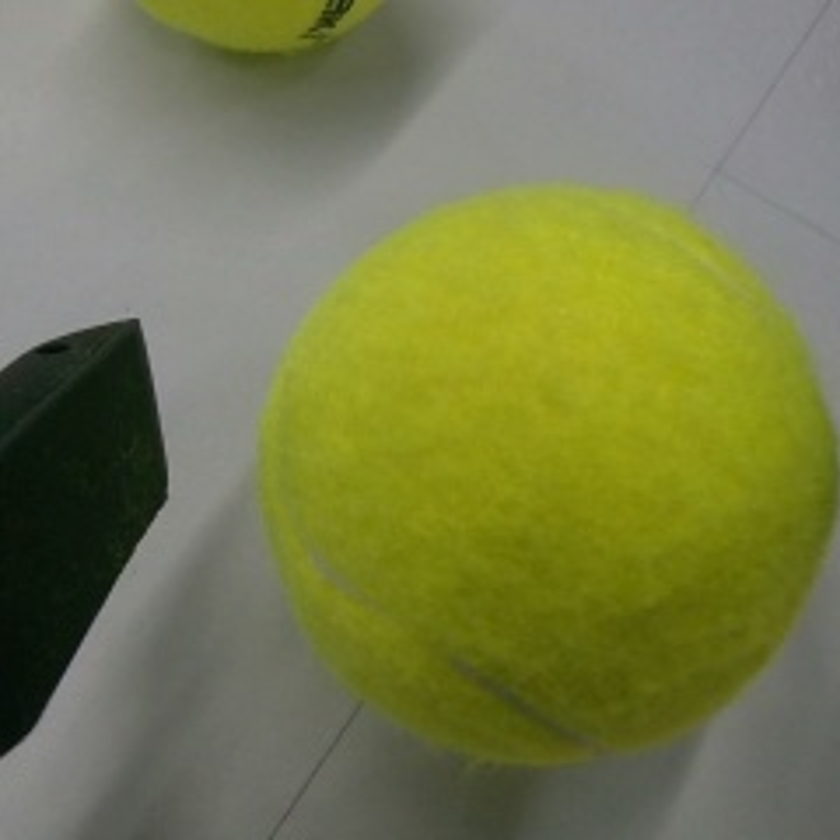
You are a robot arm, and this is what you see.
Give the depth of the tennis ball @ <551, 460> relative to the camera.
Approx. 62 mm.

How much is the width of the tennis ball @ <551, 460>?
Approx. 56 mm.

